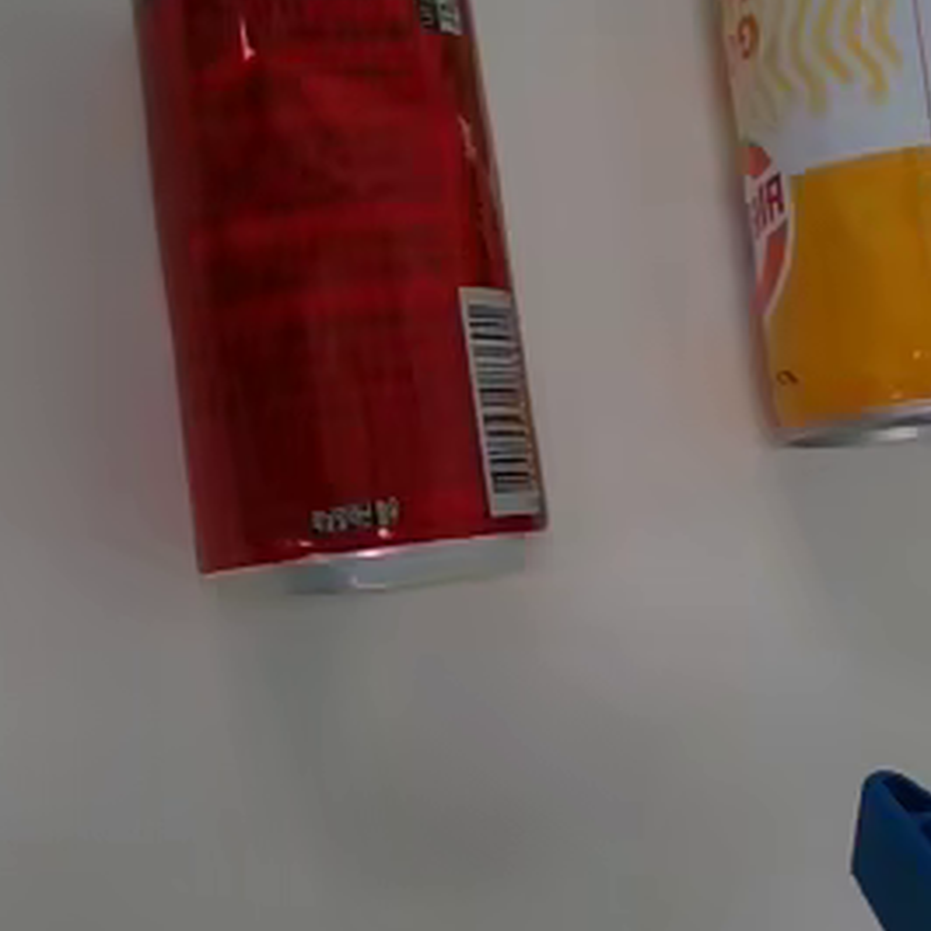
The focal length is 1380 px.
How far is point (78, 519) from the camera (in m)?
0.219
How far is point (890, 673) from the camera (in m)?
0.270
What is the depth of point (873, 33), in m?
0.234
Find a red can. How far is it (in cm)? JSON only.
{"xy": [323, 183], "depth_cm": 18.7}
